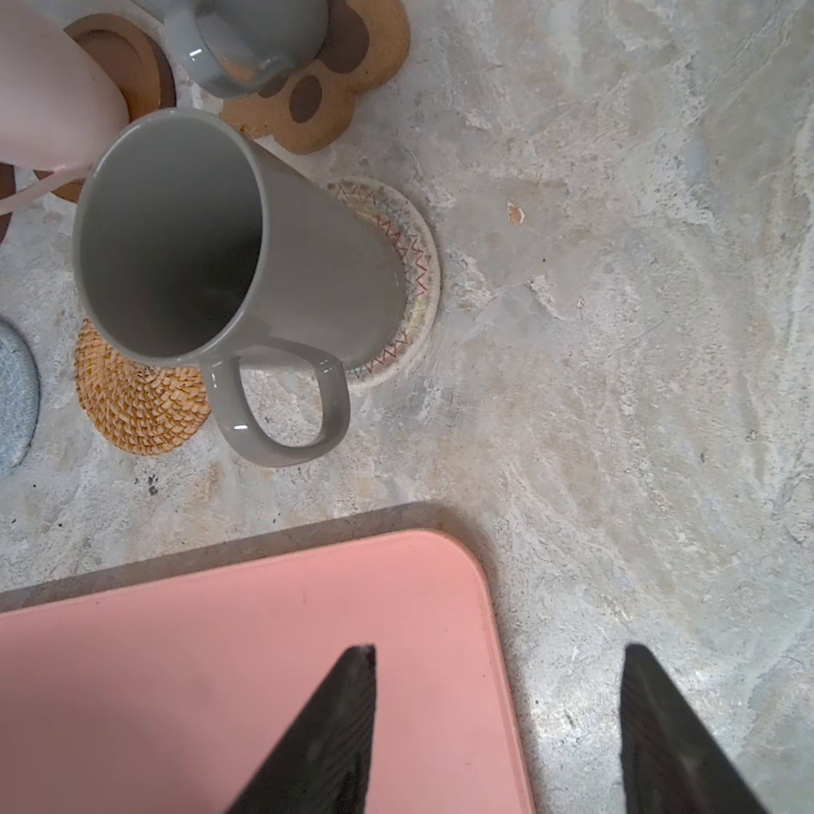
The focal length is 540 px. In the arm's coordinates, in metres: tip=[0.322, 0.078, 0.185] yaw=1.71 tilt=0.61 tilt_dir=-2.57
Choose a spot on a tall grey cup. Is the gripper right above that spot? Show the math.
Tall grey cup: pixel (274, 251)
Spot straight below the gripper: (580, 510)
Error right in the image ≈ -0.082 m
Error up in the image ≈ 0.093 m
Image right, in the arm's axes = (cos(yaw), sin(yaw)) = (cos(1.71), sin(1.71)) = (-0.139, 0.990)
Image up, in the arm's axes = (-sin(yaw), cos(yaw)) = (-0.990, -0.139)
Move = error right × image right + error up × image up = -0.082 × (-0.139, 0.990) + 0.093 × (-0.990, -0.139) = (-0.081, -0.094) m
Target = tip + move = (0.322, 0.078) + (-0.081, -0.094) = (0.241, -0.016) m
Length of the move = √((-0.081)² + (-0.094)²) = 0.124 m
Lined up (within 0.02 m)? 0.124 ≥ 0.02, so no
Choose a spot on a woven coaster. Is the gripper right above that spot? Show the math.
Woven coaster: pixel (146, 405)
Spot straight below the gripper: (580, 510)
Error right in the image ≈ -0.254 m
Error up in the image ≈ 0.052 m
Image right, in the arm's axes = (cos(yaw), sin(yaw)) = (cos(1.71), sin(1.71)) = (-0.139, 0.990)
Image up, in the arm's axes = (-sin(yaw), cos(yaw)) = (-0.990, -0.139)
Move = error right × image right + error up × image up = -0.254 × (-0.139, 0.990) + 0.052 × (-0.990, -0.139) = (-0.016, -0.259) m
Target = tip + move = (0.322, 0.078) + (-0.016, -0.259) = (0.306, -0.181) m
Length of the move = √((-0.016)² + (-0.259)²) = 0.259 m
Lined up (within 0.02 m)? 0.259 ≥ 0.02, so no
